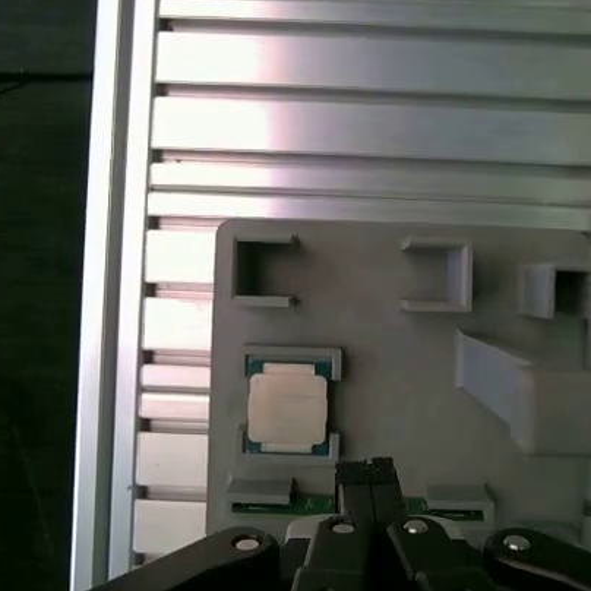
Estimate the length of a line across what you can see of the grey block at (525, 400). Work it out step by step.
True size: about 2.7 cm
Edges: (514, 439), (536, 366)
Size in pixels = sqrt((536 - 514)^2 + (439 - 366)^2) = 76 px
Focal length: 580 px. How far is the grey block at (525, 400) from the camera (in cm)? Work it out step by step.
Depth = focal length * true size / size in pixels = 580 * 2.7 / 76 = 20.6 cm
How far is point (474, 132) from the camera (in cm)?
34.7
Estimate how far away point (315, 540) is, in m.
0.105
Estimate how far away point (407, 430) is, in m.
0.335
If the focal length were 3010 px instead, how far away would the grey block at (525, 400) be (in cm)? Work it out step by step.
Depth = focal length * true size / size in pixels = 3010 * 2.7 / 76 = 106.9 cm
